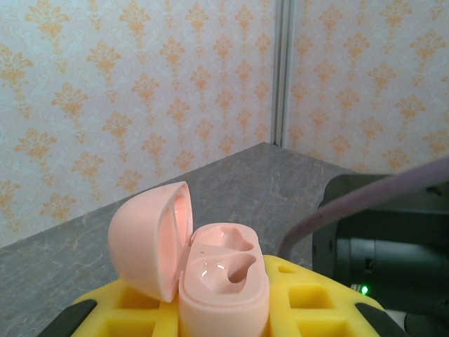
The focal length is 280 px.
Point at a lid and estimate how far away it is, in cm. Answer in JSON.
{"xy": [151, 226], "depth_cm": 6.3}
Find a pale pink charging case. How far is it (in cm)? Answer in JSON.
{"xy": [215, 267], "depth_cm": 6.9}
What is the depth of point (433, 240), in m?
0.12
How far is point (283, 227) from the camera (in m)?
0.49
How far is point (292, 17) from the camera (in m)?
0.72
